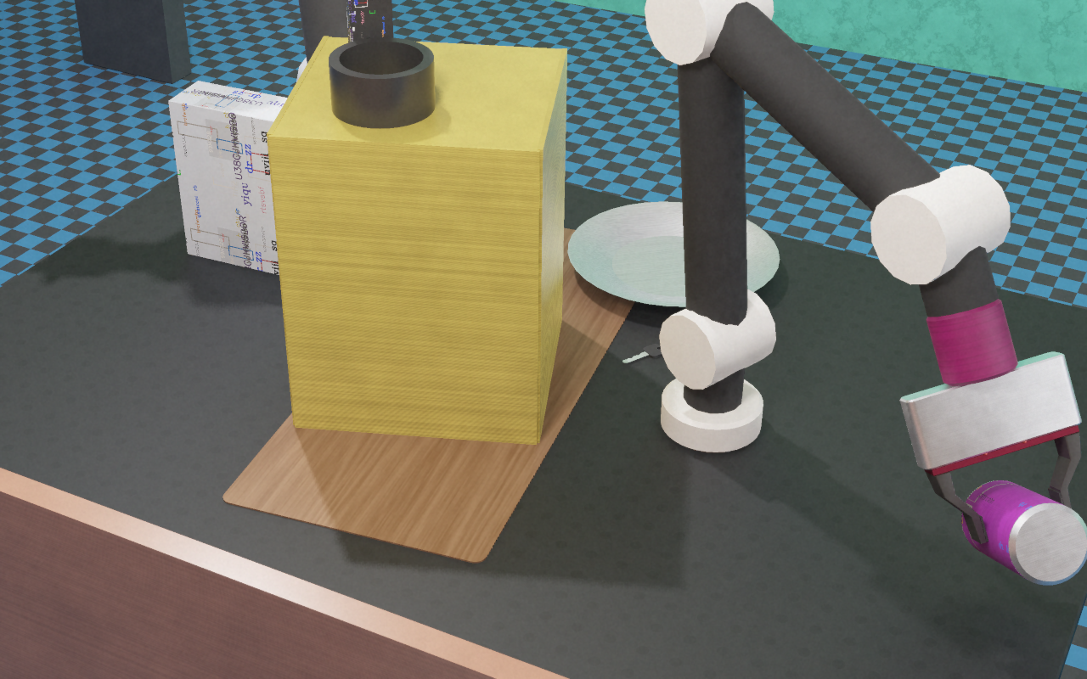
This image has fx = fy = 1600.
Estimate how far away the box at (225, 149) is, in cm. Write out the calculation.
Physical size ≈ 20.4 cm
Edges: (220, 260), (228, 86)
Size in the image = sqrt((228 - 220)^2 + (260 - 86)^2) = 174 px
Depth = focal length * physical size / size in the image = 1600 * 20.4 / 174 = 187.6 cm
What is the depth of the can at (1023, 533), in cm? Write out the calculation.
Physical size ≈ 6.4 cm
Edges: (1007, 567), (1043, 495)
Size in the image = sqrt((1043 - 1007)^2 + (567 - 495)^2) = 80 px
Depth = focal length * physical size / size in the image = 1600 * 6.4 / 80 = 128.0 cm
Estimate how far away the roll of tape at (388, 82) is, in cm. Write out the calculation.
Physical size ≈ 9.2 cm
Edges: (331, 84), (434, 81)
Size in the image = sqrt((434 - 331)^2 + (84 - 81)^2) = 103 px
Depth = focal length * physical size / size in the image = 1600 * 9.2 / 103 = 142.9 cm
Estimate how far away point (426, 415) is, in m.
1.566
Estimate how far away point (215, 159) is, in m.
1.790
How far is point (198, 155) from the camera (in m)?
1.798
